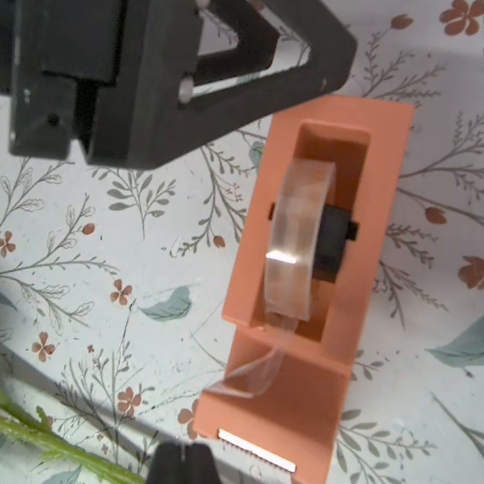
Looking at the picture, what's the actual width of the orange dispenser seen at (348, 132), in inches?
I'd estimate 1.7in.
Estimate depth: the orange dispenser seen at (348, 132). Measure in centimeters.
Somewhere near 14.4cm.
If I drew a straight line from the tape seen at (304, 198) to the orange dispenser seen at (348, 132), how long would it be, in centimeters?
Estimated: 3.1cm.
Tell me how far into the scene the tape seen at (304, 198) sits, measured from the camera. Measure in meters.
Maybe 0.130m.
